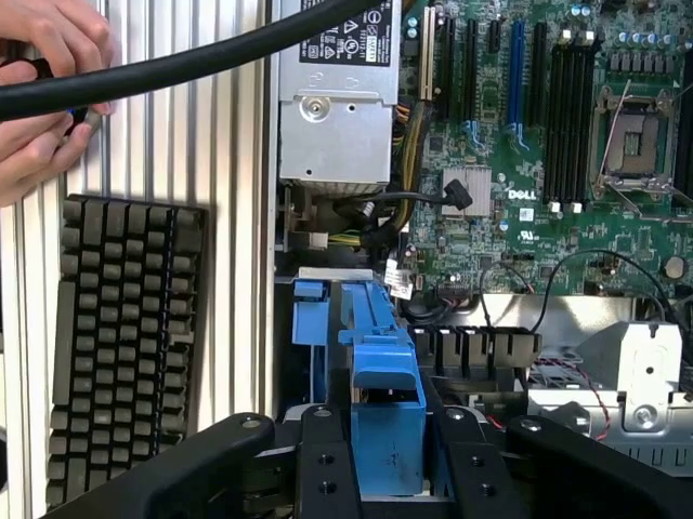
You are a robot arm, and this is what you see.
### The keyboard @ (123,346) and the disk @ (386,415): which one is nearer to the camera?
the disk

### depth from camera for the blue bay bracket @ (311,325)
~260 mm

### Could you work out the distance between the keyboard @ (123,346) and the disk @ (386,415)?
~346 mm

